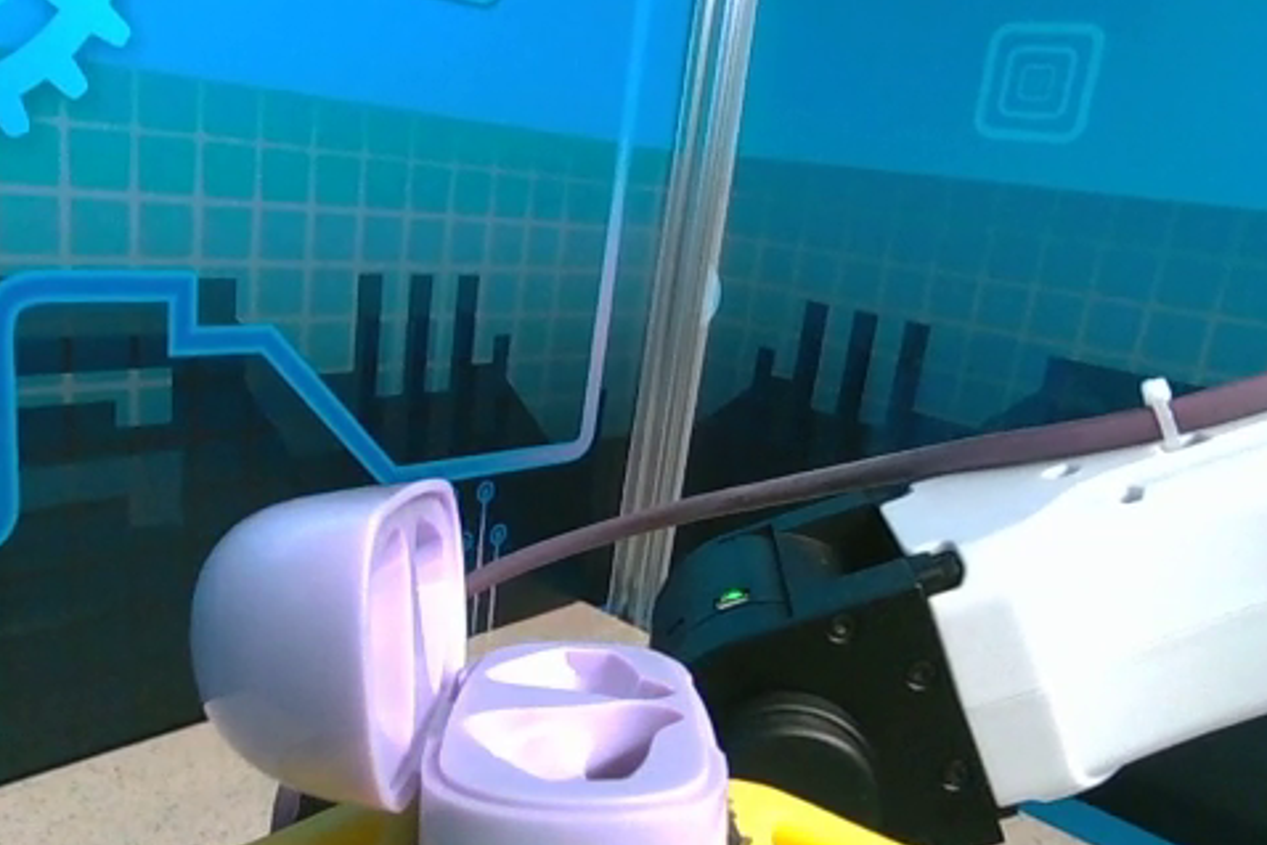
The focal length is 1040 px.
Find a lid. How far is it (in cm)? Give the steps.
Pixel: (327, 637)
Edge pixels: (328, 496), (328, 798)
Size in pixels = 798 - 496 = 302 px
Real size ≈ 2.0 cm
Depth = focal length × real size / size in pixels = 1040 × 2.0 / 302 = 6.9 cm
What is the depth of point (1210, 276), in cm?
63.6
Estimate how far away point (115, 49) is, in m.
0.535
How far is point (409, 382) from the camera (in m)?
0.736
